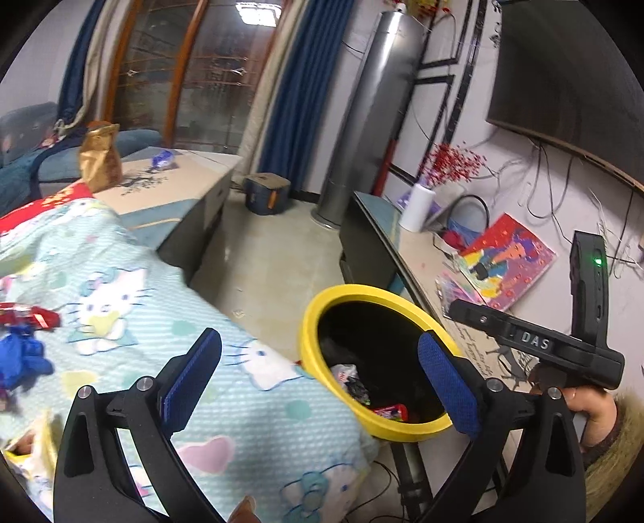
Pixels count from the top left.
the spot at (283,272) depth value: 1260mm.
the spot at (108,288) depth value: 185mm.
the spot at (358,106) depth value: 1431mm.
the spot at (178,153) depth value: 1199mm.
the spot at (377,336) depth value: 446mm.
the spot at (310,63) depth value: 1399mm.
